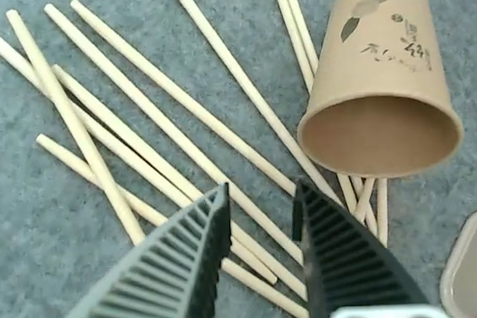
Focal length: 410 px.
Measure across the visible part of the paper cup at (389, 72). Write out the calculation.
Real span ≈ 6.1 cm
Edges: (310, 94), (441, 58)
Apparent span = √((441 - 310)² + (94 - 58)²) = 136 px
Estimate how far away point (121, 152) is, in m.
0.18
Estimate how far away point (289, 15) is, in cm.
22.7
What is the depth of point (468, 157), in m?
0.27
